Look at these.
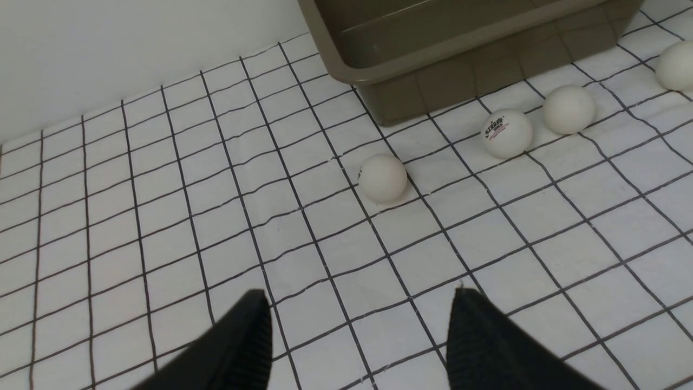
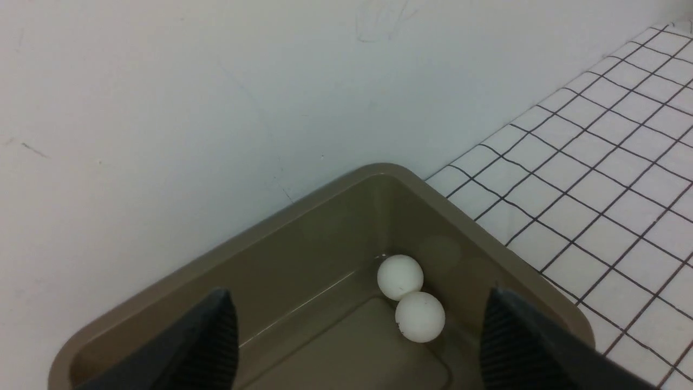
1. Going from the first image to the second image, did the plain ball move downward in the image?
yes
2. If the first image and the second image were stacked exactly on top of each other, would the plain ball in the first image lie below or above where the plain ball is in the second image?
above
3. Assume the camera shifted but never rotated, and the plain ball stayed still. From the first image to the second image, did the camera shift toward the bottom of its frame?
no
